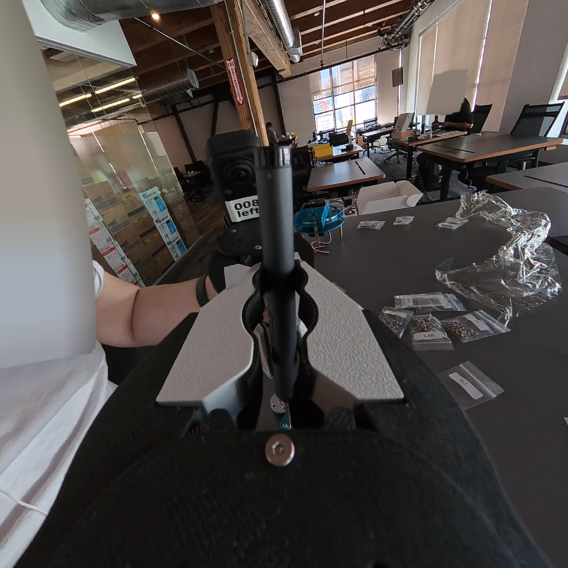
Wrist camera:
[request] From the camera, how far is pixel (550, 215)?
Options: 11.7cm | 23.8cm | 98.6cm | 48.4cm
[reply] 48.4cm
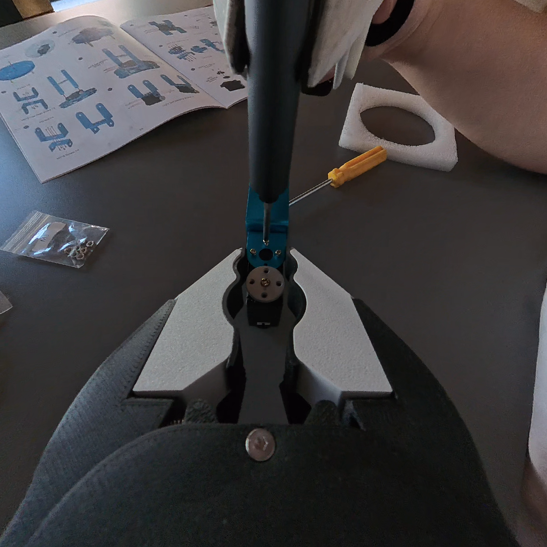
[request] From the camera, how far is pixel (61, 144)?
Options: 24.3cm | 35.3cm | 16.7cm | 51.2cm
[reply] 24.3cm
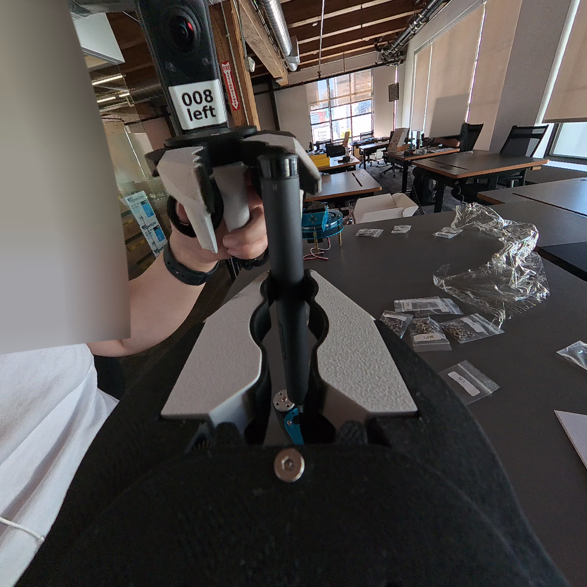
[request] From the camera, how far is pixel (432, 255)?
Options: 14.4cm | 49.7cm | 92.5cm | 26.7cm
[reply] 49.7cm
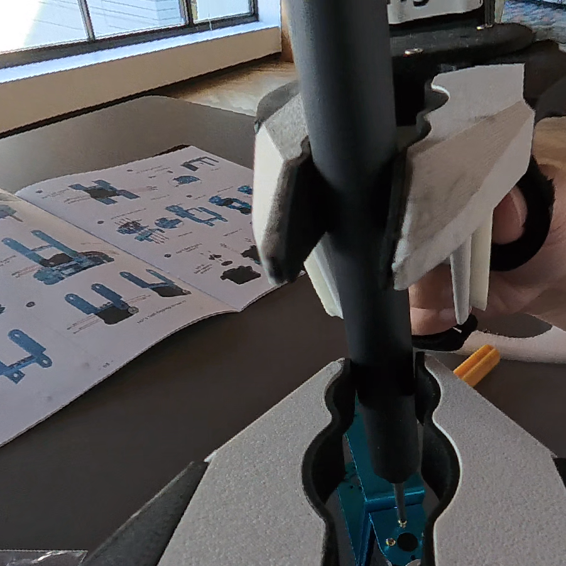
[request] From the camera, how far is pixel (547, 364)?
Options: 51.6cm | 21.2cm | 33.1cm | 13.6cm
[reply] 33.1cm
